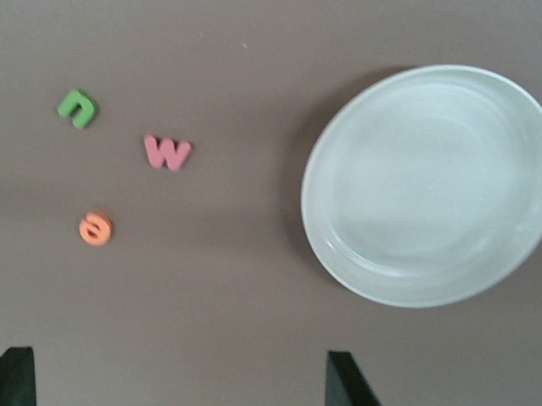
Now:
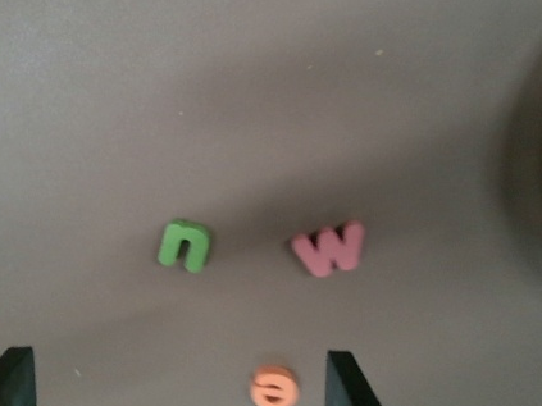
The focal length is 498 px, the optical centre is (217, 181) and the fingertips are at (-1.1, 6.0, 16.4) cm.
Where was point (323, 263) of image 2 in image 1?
[158, 158]
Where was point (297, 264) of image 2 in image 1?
[143, 152]
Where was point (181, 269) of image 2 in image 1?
[69, 122]
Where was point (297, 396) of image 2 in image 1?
[108, 238]
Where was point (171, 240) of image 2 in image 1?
[70, 100]
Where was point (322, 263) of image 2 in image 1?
[158, 158]
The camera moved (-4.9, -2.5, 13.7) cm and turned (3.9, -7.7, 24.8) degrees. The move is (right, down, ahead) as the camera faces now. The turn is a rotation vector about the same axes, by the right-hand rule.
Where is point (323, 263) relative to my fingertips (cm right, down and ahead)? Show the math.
Same point in image 1: (158, 158)
Lens distortion: small
With the camera's turn undone = (158, 158) rotated by (-3.9, 7.7, -24.8) degrees = (226, 203)
Parallax in x = 226 - 323 = -97 px
Pixels from centre = 226 - 217 = 9 px
Depth = (focal length × move right - pixels from centre × move ahead) / parallax = (498 × (-4.9) - 9 × 13.7) / (-97) = (-2440.2 - 123.3) / (-97) = -2563.5 / (-97) = 26.4 cm
Right of the camera = (x - centre x) × depth / focal length = (323 - 217) × 26.4 / 498 = 5.6 cm
Down from the camera = (y - centre y) × depth / focal length = (263 - 181) × 26.4 / 498 = 4.3 cm
Offset = (right, down, depth) - fingertips = (5.6, 4.3, 26.4) - (-1.1, 6.0, 16.4) = (6.7, -1.7, 10.0) cm
Between the fingers? no
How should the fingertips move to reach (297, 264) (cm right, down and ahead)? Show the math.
Same point in image 1: (143, 152)
Lens distortion: small
With the camera's turn undone = (143, 152) rotated by (-3.9, 7.7, -24.8) degrees = (210, 204)
Parallax in x = 210 - 297 = -87 px
Pixels from centre = 210 - 217 = -7 px
Depth = (focal length × move right - pixels from centre × move ahead) / parallax = (498 × (-4.9) - (-7) × 13.7) / (-87) = (-2440.2 - (-95.9)) / (-87) = -2344.3 / (-87) = 26.9 cm
Right of the camera = (x - centre x) × depth / focal length = (297 - 217) × 26.9 / 498 = 4.3 cm
Down from the camera = (y - centre y) × depth / focal length = (264 - 181) × 26.9 / 498 = 4.5 cm
Offset = (right, down, depth) - fingertips = (4.3, 4.5, 26.9) - (-1.1, 6.0, 16.4) = (5.4, -1.5, 10.5) cm
Between the fingers? no
